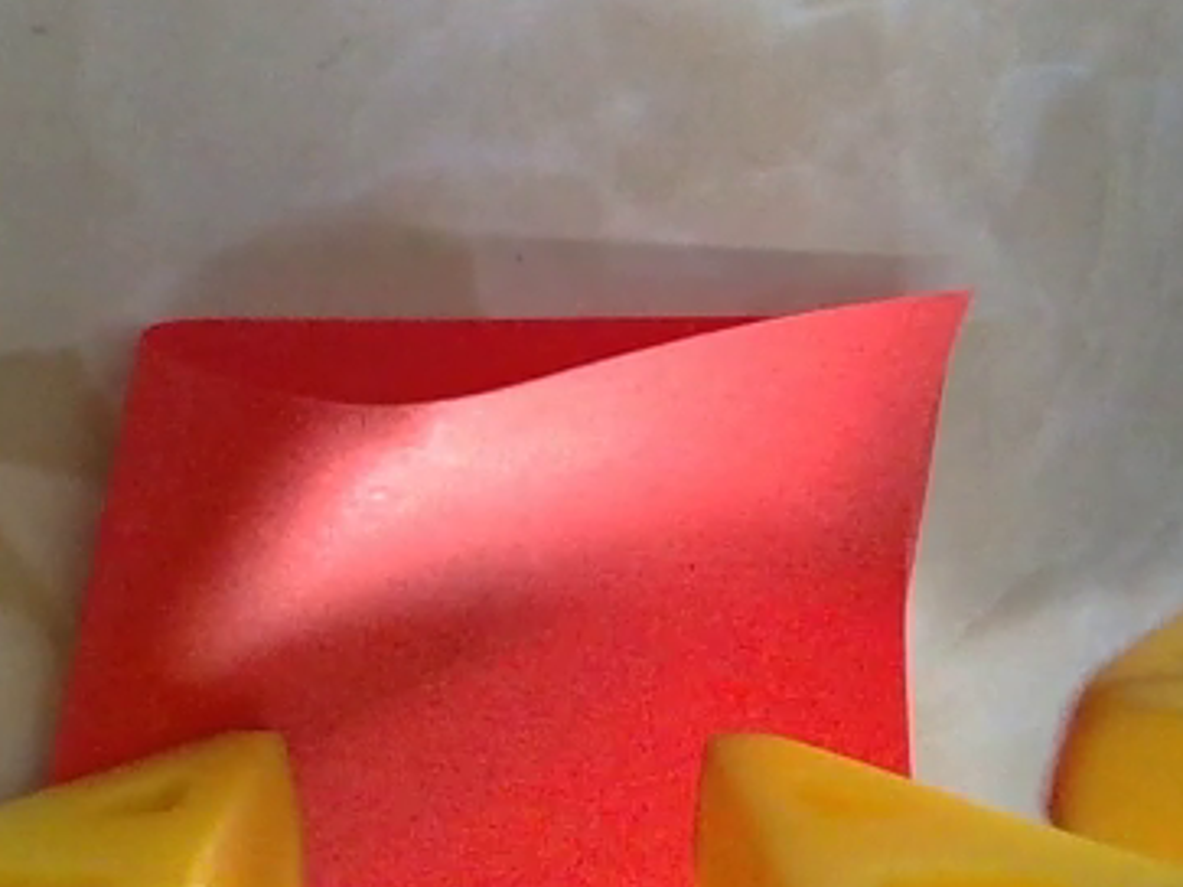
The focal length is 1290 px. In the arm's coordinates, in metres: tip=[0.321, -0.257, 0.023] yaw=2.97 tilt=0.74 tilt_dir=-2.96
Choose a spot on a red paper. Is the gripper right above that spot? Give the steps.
Red paper: pixel (529, 578)
Going straight down, the gripper lands at: (407, 741)
Offset right in the picture ≈ 0.012 m
Offset up in the picture ≈ 0.010 m
Picture right, in the arm's axes = (cos(yaw), sin(yaw)) = (cos(2.97), sin(2.97)) = (-0.985, 0.171)
Picture up, in the arm's axes = (-sin(yaw), cos(yaw)) = (-0.171, -0.985)
Move = offset right * picture right + offset up * picture up = 0.012 * (-0.985, 0.171) + 0.010 * (-0.171, -0.985) = (-0.014, -0.008) m
New position = tip + move = (0.321, -0.257) + (-0.014, -0.008) = (0.307, -0.265) m
Length of the move = sqrt((-0.014)^2 + (-0.008)^2) = 0.016 m
Lined up (within 0.02 m)? 0.016 < 0.02, so yes
